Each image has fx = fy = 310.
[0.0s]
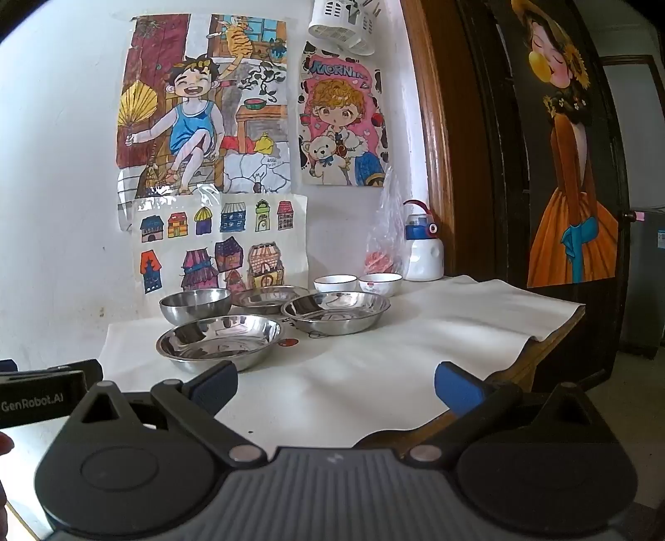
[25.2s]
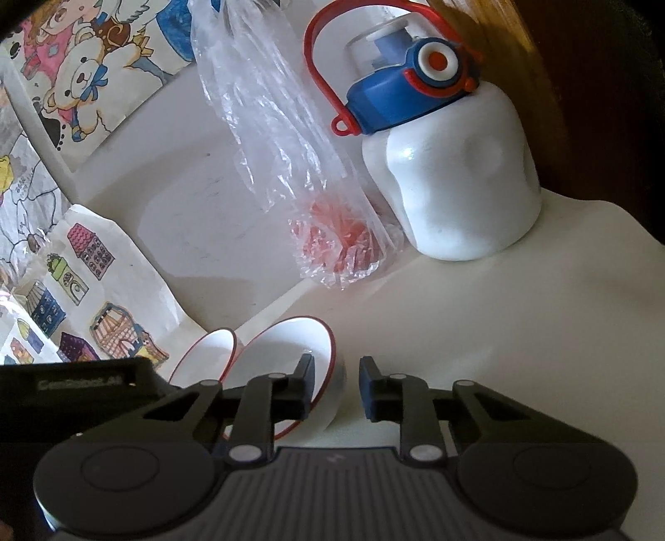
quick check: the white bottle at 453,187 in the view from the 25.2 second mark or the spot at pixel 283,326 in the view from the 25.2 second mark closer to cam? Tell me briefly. The white bottle at 453,187 in the view from the 25.2 second mark, I think.
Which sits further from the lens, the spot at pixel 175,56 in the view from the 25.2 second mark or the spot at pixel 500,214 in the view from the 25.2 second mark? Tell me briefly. The spot at pixel 175,56 in the view from the 25.2 second mark, by depth.
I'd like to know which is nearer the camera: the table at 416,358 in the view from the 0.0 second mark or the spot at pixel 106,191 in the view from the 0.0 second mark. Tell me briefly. The closer one is the table at 416,358 in the view from the 0.0 second mark.
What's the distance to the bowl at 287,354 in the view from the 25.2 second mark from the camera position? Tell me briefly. It's roughly 0.18 metres from the lens.
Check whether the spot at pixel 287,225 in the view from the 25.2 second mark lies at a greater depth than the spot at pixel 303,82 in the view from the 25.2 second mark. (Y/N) Y.
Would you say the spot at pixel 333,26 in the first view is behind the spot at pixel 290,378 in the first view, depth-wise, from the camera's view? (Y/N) Y.
